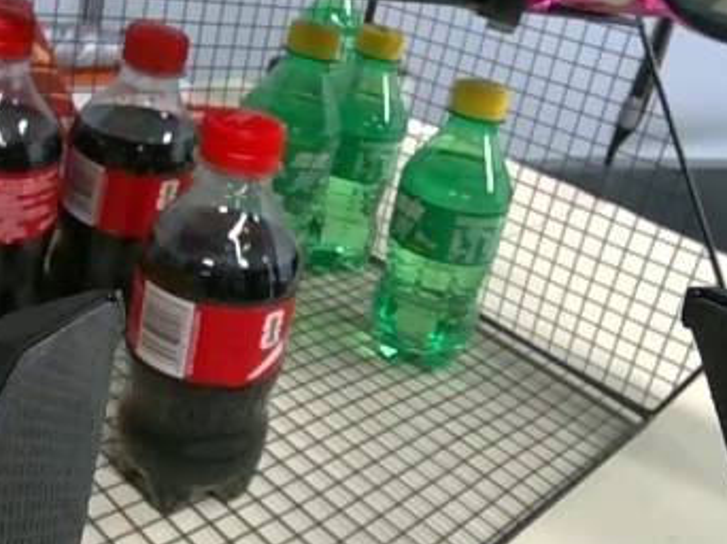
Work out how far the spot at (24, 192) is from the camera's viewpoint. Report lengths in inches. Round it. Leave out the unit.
13
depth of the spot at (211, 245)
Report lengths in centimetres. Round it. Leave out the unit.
28
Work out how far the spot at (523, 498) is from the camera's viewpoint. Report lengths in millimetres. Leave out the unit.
386
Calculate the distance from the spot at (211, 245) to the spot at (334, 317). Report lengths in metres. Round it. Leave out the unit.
0.21
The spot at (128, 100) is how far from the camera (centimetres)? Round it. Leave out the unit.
36
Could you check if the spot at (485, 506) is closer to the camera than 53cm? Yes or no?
Yes.
